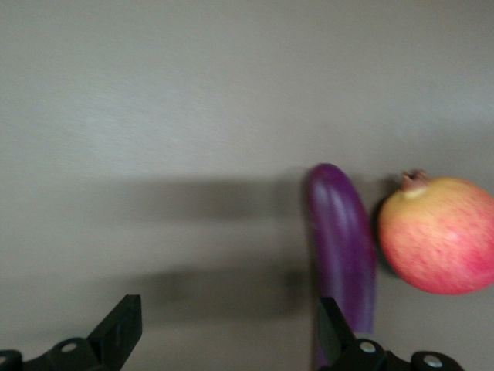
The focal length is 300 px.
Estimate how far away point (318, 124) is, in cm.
22.1
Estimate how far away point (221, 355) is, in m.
0.225
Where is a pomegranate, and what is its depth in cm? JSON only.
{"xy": [436, 222], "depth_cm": 17.5}
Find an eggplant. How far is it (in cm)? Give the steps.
Pixel: (340, 223)
Edge pixels: (331, 164), (355, 331)
Apparent size = sqrt((355 - 331)**2 + (331 - 164)**2) = 169 px
Real size ~ 11.3 cm
Distance = focal length * real size / apparent size = 300 * 11.3 / 169 = 20.1 cm
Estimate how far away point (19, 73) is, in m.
0.186
